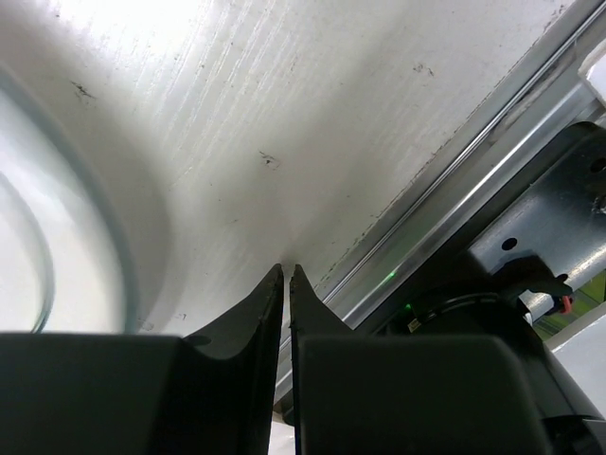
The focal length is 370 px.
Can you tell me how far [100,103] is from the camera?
10.4 centimetres

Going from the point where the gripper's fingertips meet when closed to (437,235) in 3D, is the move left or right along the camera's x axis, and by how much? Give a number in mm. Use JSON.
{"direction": "right", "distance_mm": 61}

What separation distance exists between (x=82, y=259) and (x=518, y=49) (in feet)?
0.525

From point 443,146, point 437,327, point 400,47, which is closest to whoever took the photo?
point 400,47

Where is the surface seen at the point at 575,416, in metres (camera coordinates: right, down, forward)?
(0.074, 0.050, 0.099)

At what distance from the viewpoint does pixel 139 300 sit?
0.486 feet

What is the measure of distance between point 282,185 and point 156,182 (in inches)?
1.62

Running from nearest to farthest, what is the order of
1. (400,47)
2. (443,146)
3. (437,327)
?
(400,47) < (443,146) < (437,327)

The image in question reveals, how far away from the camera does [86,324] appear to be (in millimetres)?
153

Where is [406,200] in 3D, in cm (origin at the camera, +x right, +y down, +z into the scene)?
(4.0, -1.3, 14.4)

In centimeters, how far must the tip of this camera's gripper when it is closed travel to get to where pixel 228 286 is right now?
2.4

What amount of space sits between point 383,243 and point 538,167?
0.064 metres

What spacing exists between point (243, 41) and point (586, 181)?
13.3 cm

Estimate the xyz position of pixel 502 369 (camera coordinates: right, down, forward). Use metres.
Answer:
(0.018, 0.012, 0.033)

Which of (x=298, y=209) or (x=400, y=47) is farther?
(x=298, y=209)

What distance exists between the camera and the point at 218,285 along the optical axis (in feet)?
0.491

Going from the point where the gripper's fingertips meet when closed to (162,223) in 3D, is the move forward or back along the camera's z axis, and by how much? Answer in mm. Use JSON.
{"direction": "back", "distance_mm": 20}

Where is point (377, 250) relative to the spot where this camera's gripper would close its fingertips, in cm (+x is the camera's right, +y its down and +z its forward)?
(3.7, -0.9, 0.7)

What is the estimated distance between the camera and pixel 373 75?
11.0cm

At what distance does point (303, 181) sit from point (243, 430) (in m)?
0.082

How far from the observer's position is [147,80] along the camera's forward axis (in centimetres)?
10.2

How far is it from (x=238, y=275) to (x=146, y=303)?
0.130 feet

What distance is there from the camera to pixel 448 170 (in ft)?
0.463

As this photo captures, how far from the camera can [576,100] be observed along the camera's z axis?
0.406 feet

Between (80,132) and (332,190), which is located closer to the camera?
(80,132)

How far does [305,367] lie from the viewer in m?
0.033

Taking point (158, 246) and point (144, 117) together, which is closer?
point (144, 117)
